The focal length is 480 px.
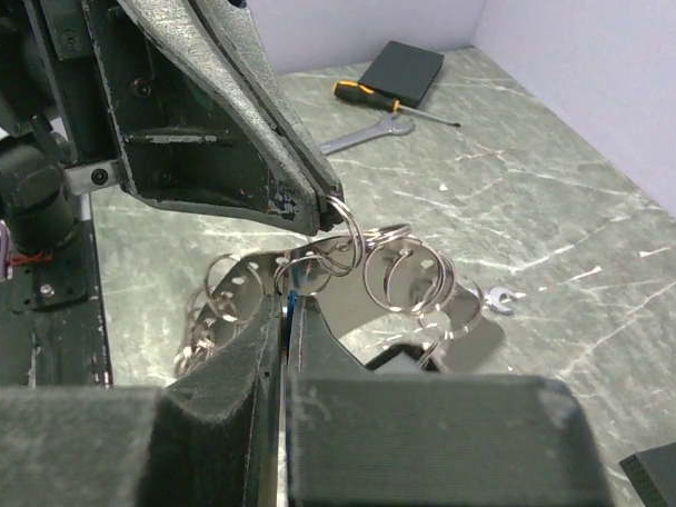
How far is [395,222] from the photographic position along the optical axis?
1.951ft

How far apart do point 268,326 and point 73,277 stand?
45.2 centimetres

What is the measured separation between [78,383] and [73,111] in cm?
34.2

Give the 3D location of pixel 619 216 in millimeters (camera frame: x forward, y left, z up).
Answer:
(642, -365, 49)

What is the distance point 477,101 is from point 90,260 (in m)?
0.62

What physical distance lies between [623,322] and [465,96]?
1.431 ft

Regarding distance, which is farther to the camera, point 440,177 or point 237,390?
point 440,177

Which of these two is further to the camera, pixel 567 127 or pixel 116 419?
pixel 567 127

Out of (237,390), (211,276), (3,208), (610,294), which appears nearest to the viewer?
(237,390)

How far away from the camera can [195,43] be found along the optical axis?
13.4 centimetres

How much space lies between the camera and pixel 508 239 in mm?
596

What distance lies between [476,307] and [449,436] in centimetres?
51.4

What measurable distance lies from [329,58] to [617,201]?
1.659 feet

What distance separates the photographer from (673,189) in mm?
652

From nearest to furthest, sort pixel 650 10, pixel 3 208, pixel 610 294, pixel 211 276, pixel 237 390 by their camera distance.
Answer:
1. pixel 237 390
2. pixel 3 208
3. pixel 211 276
4. pixel 610 294
5. pixel 650 10

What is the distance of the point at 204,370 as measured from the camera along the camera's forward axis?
0.287 ft

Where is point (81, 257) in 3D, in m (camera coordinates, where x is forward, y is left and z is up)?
(0.502, 0.275, -0.004)

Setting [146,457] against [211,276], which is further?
[211,276]

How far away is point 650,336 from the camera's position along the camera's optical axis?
20.66 inches

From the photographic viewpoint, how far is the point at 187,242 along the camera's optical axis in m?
0.54

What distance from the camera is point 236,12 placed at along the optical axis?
0.483 feet

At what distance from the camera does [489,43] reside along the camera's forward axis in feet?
2.94

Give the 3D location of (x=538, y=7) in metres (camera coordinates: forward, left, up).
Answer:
(0.776, -0.319, 0.393)
